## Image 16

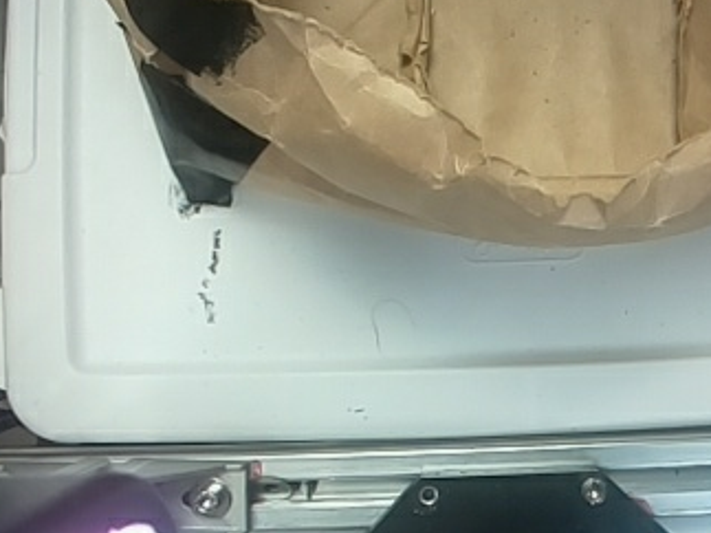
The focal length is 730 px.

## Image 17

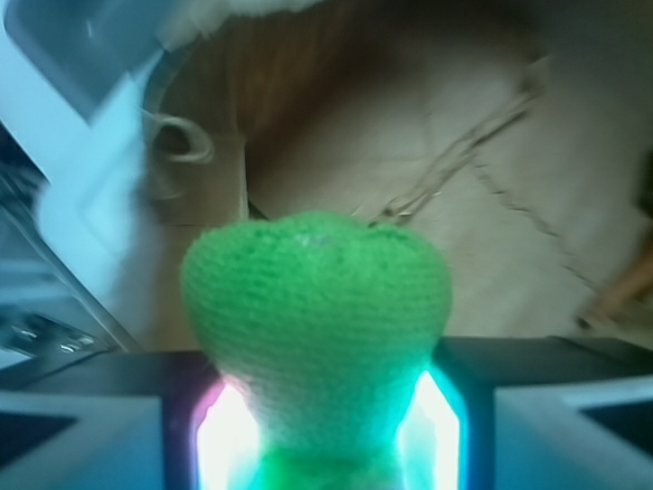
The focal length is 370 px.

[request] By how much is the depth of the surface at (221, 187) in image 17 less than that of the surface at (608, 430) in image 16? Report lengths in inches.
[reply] 3.0 inches.
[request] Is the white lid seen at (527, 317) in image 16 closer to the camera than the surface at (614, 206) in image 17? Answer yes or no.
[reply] No.
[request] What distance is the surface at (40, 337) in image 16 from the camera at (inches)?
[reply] 11.6 inches.
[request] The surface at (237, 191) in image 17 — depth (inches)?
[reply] 7.5 inches.
